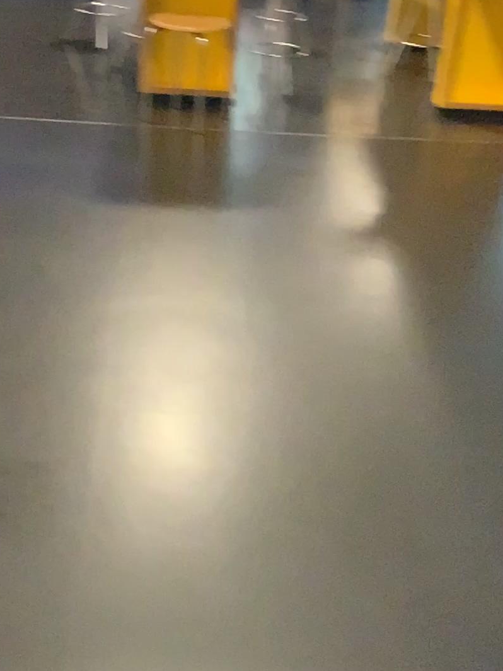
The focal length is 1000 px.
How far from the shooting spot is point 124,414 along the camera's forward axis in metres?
2.46

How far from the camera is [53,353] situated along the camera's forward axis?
8.82ft

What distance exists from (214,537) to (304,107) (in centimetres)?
322

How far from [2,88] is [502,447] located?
11.0ft

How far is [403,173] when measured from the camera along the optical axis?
13.7ft

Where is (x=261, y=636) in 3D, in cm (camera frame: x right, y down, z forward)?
(2, 55, 185)

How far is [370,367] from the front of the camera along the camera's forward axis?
9.08 ft

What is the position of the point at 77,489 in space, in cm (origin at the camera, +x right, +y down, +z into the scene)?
(-38, 34, 219)

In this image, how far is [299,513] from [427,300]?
1171 mm

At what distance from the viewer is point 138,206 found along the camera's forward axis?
3650 mm

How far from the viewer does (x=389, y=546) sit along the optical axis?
2.11m

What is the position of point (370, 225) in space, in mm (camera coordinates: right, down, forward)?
(435, -402, 3666)

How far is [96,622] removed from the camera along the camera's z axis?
185cm

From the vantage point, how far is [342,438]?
8.06 ft

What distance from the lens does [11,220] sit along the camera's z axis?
346 cm

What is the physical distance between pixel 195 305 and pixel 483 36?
2.63 metres
